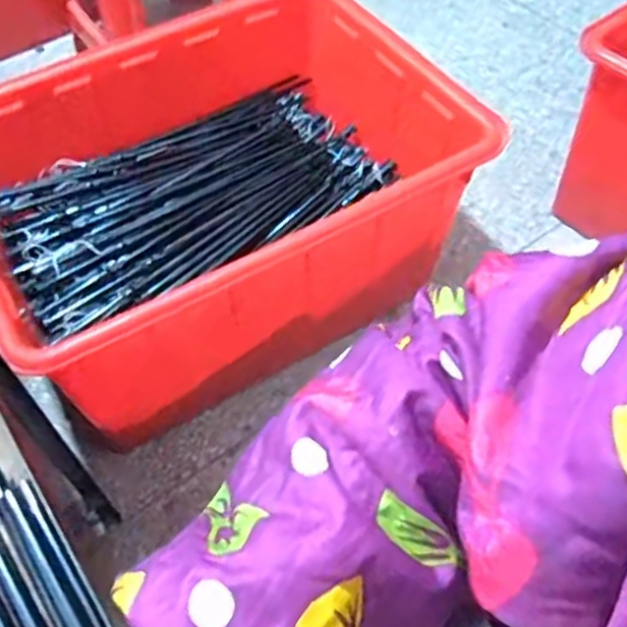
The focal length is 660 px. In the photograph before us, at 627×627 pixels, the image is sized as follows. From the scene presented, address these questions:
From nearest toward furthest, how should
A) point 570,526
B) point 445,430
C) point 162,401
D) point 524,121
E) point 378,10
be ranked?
point 570,526, point 445,430, point 162,401, point 524,121, point 378,10

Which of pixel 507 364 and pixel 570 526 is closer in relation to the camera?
pixel 570 526

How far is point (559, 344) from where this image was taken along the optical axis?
0.827 feet

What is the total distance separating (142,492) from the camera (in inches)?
40.50

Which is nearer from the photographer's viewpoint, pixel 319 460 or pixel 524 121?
pixel 319 460

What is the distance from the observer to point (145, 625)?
0.773 feet

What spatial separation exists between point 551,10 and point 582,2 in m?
0.080

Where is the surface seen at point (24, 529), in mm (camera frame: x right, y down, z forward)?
(-164, 122, 369)

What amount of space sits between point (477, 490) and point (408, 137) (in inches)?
35.45

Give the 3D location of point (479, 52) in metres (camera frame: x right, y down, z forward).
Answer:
(0.409, -0.648, 1.662)

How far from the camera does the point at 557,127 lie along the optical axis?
4.868 feet

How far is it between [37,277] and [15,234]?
0.308 feet

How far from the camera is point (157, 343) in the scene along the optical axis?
3.081ft

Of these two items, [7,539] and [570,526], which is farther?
[7,539]

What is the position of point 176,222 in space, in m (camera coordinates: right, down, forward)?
(-0.227, -0.150, 1.084)

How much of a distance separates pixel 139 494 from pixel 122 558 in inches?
3.80

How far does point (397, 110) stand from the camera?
106.6 cm

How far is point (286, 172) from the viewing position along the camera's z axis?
1.142 meters

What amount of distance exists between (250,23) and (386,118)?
0.291m

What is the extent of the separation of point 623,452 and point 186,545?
0.162 metres

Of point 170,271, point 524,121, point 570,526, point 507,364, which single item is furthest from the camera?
point 524,121

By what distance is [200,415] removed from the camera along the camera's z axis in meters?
1.109

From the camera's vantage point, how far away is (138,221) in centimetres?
107.9
